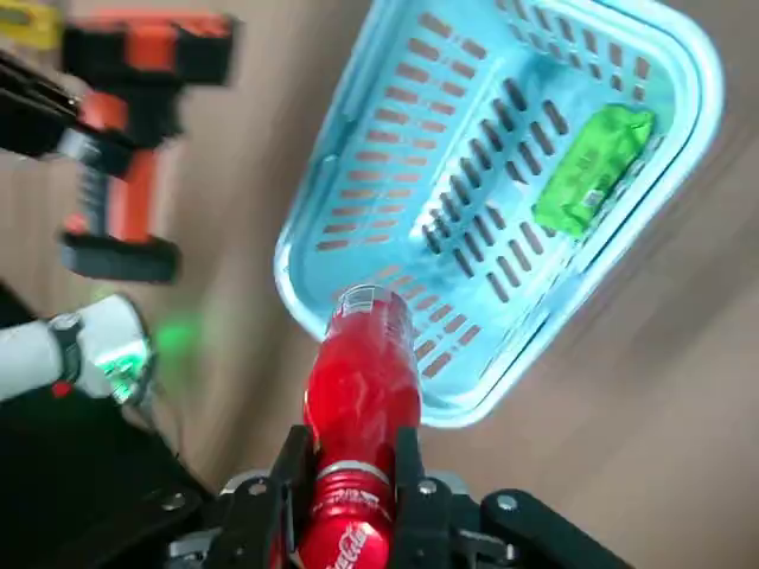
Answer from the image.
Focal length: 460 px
Side to side, the width of the green snack seen at (614, 135) is about 1.9 inches.
The camera depth at the green snack seen at (614, 135) is 14.8 inches.
